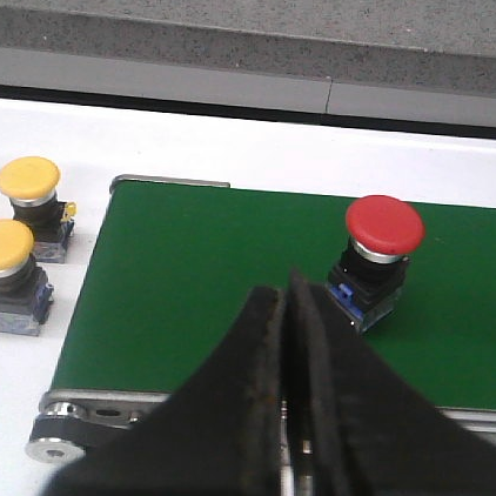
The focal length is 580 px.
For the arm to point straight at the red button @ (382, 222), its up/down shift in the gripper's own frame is 41 mm down.
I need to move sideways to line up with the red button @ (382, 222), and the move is 50 mm to the right.
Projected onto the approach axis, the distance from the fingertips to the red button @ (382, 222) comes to 162 mm.
